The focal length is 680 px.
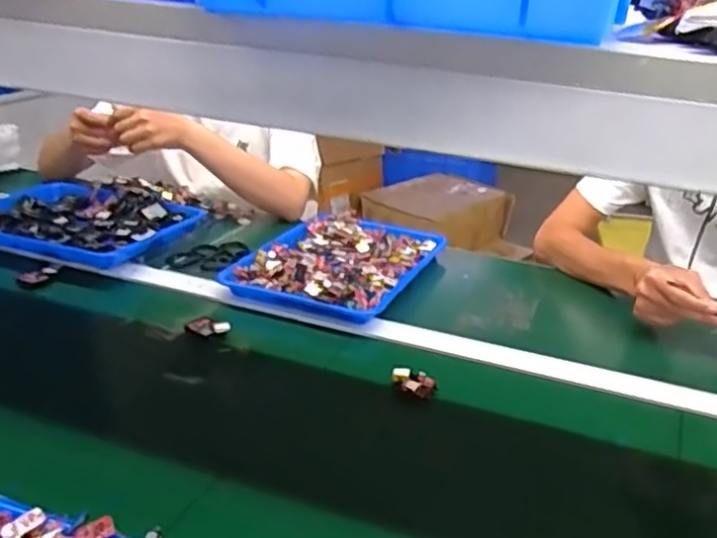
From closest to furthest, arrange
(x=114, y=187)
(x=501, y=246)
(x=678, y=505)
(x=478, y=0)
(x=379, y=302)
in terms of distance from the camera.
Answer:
(x=478, y=0)
(x=379, y=302)
(x=678, y=505)
(x=114, y=187)
(x=501, y=246)

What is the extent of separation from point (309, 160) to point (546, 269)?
468mm

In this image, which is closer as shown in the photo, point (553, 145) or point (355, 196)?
point (553, 145)

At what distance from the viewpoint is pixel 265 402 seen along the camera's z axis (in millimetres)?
1526

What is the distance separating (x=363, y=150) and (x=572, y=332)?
1.707 m

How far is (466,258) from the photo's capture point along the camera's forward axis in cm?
110.9

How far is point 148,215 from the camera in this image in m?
1.115

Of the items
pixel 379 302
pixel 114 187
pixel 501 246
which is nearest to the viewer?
pixel 379 302

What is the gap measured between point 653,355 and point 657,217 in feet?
0.937

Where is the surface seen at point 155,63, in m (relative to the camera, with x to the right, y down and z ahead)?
(-0.106, -0.108, 0.379)

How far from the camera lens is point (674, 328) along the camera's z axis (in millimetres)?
884

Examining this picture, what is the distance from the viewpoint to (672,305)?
31.53 inches

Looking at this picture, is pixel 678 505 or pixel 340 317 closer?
pixel 340 317

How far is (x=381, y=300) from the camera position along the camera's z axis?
888mm

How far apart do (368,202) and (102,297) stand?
1.659 m

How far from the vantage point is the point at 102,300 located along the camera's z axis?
1058mm

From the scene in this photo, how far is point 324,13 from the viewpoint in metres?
0.320

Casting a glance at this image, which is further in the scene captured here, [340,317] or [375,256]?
[375,256]

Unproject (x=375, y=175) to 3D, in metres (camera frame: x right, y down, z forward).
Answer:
(0.070, -0.360, 2.657)

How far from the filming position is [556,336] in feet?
3.536

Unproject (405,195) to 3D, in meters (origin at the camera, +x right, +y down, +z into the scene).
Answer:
(0.182, -0.276, 2.564)

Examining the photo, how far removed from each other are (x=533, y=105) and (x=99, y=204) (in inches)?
38.70

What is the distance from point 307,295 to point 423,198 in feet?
5.505
